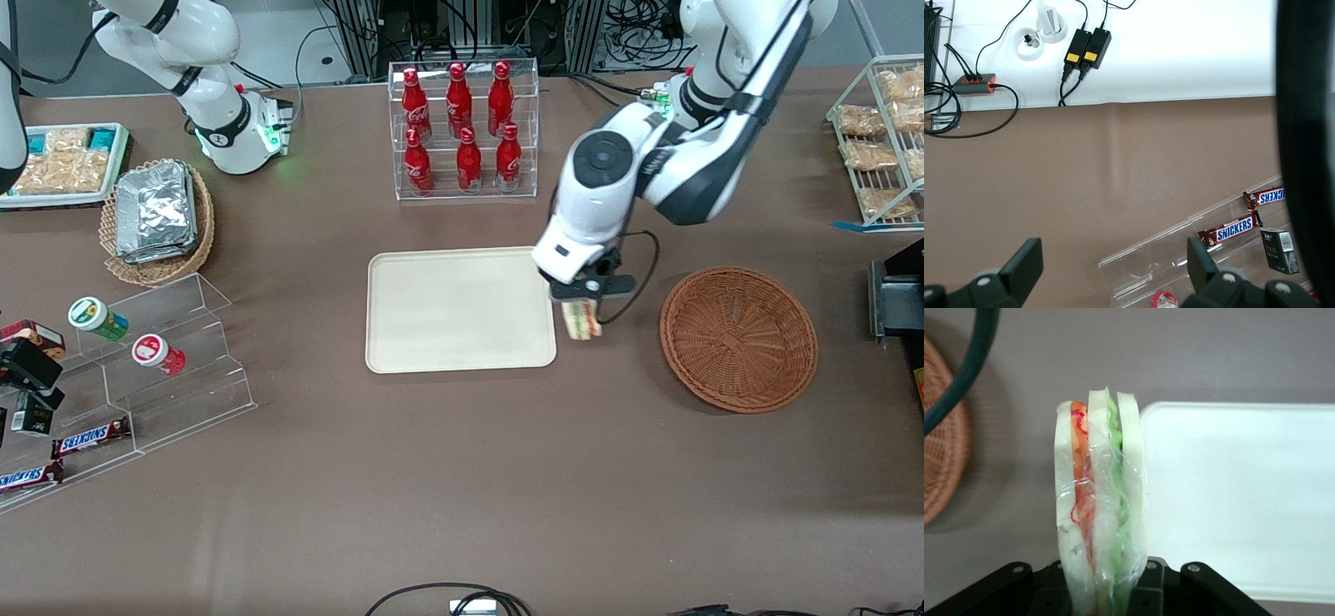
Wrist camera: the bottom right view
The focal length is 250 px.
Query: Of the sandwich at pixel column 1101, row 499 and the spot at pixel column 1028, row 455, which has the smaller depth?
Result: I'd say the sandwich at pixel column 1101, row 499.
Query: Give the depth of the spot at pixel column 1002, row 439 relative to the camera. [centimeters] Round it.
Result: The depth is 33 centimeters.
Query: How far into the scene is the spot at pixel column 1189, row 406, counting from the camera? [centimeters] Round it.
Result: It's 31 centimeters away.
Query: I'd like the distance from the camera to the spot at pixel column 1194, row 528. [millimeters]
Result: Close to 338 millimeters.
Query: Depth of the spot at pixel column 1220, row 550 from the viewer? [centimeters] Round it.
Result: About 34 centimeters.
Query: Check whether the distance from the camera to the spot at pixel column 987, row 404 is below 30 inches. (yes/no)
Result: yes
